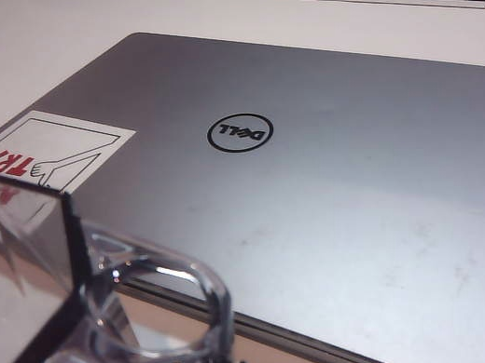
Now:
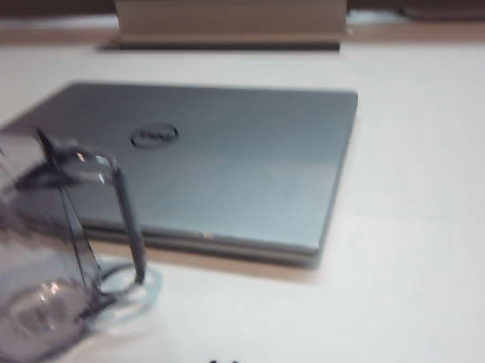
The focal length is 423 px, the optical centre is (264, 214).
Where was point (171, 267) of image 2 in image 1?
out of view
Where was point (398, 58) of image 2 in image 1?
out of view
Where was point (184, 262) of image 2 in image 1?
out of view
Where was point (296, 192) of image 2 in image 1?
[477, 269]
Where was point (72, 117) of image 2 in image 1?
[128, 88]
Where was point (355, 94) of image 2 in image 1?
out of view
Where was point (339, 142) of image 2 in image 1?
out of view
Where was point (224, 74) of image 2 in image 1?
[325, 27]
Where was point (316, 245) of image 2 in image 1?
out of view
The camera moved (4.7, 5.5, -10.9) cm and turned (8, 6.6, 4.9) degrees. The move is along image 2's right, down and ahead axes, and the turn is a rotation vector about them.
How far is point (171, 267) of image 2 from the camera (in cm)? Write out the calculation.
Match in image 1: out of view, so can't triangulate
Depth by eye ≈ 26.5 cm
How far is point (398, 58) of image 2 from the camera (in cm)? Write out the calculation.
Match in image 1: out of view, so can't triangulate
Depth by eye ≈ 52.6 cm
